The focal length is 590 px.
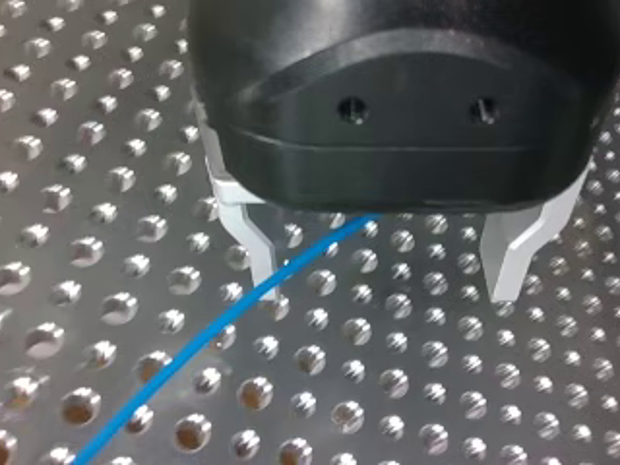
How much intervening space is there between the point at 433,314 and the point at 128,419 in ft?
0.346

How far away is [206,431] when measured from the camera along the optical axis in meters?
0.155

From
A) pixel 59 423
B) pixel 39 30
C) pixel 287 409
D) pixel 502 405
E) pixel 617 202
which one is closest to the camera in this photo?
pixel 59 423

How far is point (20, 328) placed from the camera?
0.155m

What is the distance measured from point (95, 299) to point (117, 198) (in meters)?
0.035

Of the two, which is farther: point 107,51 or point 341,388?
point 107,51

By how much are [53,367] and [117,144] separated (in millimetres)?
77

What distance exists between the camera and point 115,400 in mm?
152

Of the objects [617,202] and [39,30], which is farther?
[617,202]

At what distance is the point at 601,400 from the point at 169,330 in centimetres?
15.3

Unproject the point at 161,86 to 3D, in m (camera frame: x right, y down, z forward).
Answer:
(-0.053, -0.053, 0.218)

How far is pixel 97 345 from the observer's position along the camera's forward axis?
0.520 feet

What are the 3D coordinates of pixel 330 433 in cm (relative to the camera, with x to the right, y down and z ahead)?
(0.6, 5.7, 16.6)

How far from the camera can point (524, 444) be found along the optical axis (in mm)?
185

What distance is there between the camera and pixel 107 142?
0.196 m

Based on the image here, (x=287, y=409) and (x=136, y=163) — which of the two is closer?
(x=287, y=409)

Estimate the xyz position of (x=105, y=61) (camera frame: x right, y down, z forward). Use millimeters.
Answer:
(-72, -61, 216)

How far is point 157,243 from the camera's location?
0.182m

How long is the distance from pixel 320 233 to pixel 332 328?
0.036 meters

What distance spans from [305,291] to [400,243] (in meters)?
0.046

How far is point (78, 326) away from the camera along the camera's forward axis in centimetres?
16.0

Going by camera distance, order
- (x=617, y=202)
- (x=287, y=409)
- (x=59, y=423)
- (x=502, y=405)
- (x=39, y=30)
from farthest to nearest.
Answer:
(x=617, y=202), (x=39, y=30), (x=502, y=405), (x=287, y=409), (x=59, y=423)

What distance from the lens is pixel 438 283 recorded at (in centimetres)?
21.1
